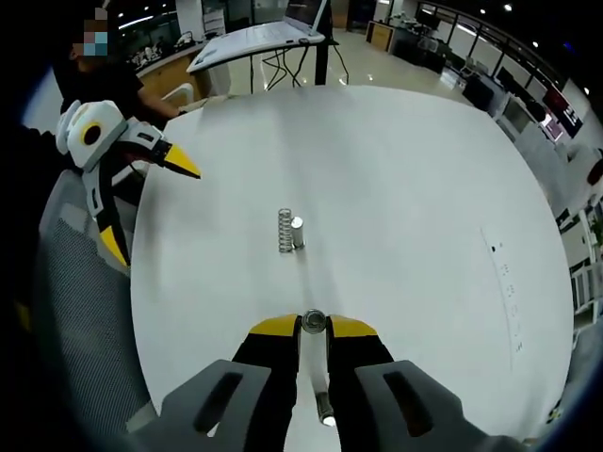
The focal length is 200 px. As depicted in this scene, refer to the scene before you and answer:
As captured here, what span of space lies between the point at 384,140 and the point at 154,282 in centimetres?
43.8

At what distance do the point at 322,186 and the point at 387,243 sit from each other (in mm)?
116

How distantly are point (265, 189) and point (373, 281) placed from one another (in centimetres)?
18.4

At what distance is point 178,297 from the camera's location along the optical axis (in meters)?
0.201

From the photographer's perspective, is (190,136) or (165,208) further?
(190,136)

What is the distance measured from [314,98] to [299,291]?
397mm

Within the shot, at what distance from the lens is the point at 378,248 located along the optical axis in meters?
0.236

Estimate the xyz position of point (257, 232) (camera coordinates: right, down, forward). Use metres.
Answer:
(-0.063, 0.002, 0.241)

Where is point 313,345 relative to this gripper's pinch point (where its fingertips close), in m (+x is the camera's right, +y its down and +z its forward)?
(0.001, 0.061, 0.063)

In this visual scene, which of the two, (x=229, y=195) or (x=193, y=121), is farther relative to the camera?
(x=193, y=121)

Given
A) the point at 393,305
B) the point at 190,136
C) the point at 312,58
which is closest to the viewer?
the point at 393,305

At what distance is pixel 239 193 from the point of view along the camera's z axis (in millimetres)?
264

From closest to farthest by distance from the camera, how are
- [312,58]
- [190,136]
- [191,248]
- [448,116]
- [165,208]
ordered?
[191,248] → [165,208] → [190,136] → [448,116] → [312,58]

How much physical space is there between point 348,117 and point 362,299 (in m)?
0.334

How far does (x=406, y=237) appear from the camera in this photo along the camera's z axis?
0.796 feet

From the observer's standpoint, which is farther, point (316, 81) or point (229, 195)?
point (316, 81)

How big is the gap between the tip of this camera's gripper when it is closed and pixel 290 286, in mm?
93

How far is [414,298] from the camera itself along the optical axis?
0.686 feet

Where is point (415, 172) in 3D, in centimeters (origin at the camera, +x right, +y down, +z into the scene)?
(18.0, -9.7, 29.2)

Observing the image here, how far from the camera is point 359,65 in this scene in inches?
92.94

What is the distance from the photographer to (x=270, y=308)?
0.669 ft

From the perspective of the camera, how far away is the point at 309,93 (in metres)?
0.386

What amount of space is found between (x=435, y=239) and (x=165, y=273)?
37.6 cm

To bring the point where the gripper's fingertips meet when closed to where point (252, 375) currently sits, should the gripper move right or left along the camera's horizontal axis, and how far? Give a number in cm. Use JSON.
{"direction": "left", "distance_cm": 2.2}

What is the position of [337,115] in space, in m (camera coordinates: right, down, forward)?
(0.058, -0.229, 0.348)

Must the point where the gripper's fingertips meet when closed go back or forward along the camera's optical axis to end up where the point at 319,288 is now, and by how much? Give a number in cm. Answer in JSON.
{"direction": "forward", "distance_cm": 8.9}

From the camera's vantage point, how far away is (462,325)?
0.625 feet
